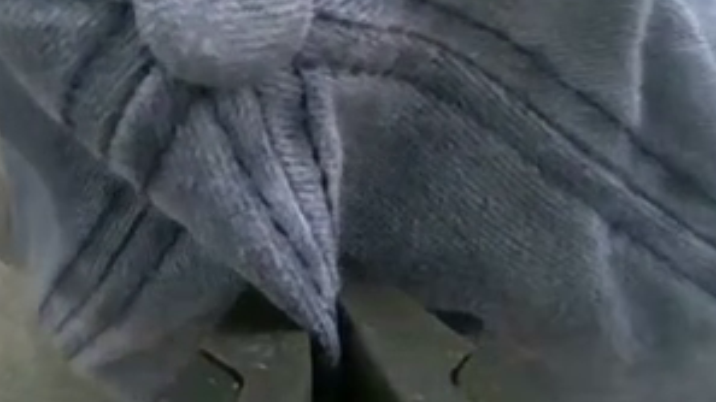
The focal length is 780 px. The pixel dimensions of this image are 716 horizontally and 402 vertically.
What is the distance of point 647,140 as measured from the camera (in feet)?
0.336

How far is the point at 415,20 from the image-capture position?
0.095 meters

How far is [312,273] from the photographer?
0.293ft

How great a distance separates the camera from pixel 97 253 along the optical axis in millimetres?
101

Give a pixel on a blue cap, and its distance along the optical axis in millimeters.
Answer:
(427, 126), 99 millimeters

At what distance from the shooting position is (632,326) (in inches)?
4.19

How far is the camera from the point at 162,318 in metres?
0.102

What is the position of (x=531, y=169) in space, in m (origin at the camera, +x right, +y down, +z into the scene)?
(0.021, -0.004, 0.100)

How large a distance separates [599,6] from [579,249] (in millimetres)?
30

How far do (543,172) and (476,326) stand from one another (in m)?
0.022

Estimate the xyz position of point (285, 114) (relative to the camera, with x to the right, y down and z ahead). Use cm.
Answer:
(-0.9, -1.0, 9.3)

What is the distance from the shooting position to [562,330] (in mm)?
105

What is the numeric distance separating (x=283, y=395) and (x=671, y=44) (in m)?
0.066

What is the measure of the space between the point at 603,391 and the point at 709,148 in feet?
0.112

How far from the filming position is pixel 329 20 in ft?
0.305
